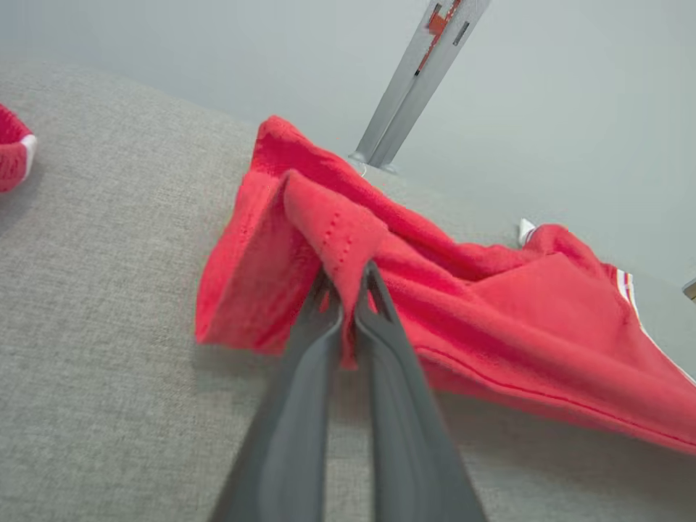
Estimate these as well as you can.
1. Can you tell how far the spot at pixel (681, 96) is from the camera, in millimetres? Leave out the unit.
613
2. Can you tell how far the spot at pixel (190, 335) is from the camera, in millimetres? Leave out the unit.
152
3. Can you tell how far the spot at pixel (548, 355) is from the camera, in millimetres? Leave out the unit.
164
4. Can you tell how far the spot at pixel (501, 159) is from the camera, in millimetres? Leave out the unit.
686
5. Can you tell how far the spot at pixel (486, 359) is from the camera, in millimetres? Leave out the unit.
159
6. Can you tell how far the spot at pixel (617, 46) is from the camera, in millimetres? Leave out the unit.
549
